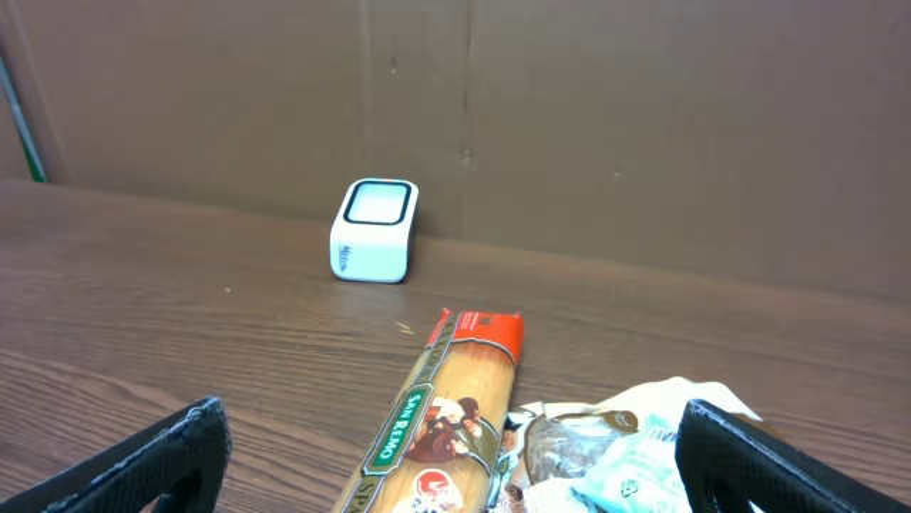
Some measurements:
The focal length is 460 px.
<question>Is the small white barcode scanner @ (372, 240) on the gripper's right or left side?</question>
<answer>Left.</answer>
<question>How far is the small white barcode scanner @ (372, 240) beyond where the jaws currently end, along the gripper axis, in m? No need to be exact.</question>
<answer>0.41 meters.</answer>
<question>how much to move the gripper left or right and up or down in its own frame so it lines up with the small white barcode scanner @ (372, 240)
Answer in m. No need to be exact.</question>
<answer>0.09 meters left, 0.13 meters down.</answer>
